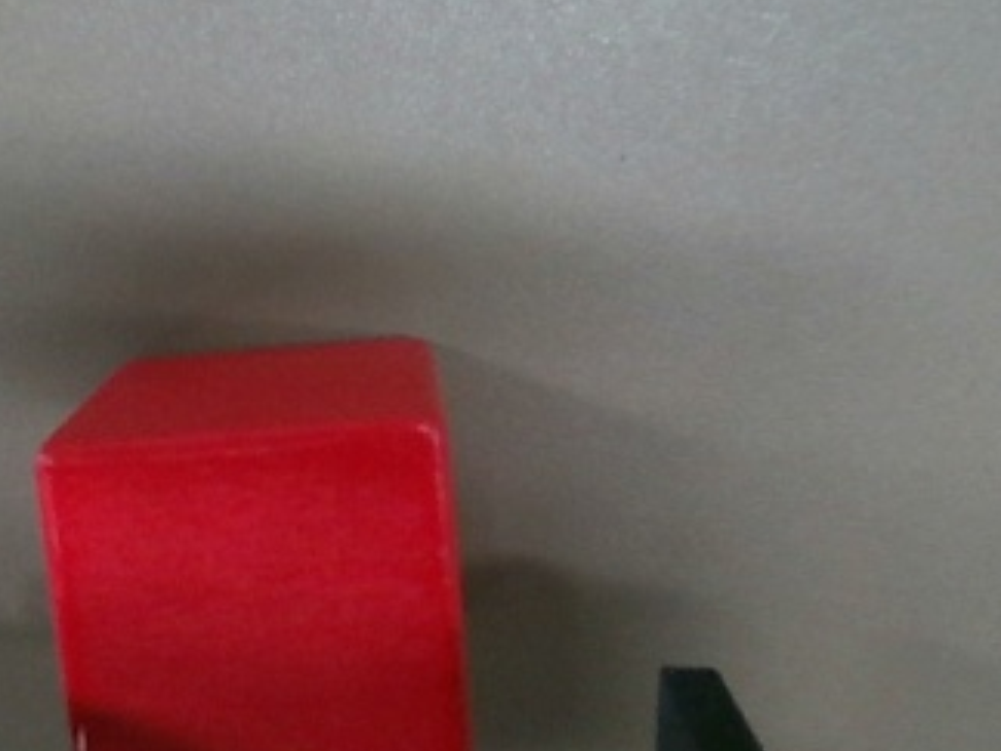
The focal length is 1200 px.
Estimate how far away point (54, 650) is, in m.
0.184
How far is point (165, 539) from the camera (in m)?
0.132
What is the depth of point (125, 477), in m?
0.132
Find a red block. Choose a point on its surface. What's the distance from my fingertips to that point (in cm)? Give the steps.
Where the fingertips would meet: pixel (308, 694), depth: about 16.4 cm
Red block: pixel (245, 505), depth: about 13.2 cm
Ahead = object depth - fingertip depth = 13.2 - 16.4 = -3.2 cm
Right of the fingertips: about -0.5 cm
Down from the fingertips: about -3.3 cm
Distance = sqrt(ahead^2 + right^2 + down^2) = sqrt((-3.2)^2 + (-0.5)^2 + (-3.3)^2) = 4.6 cm
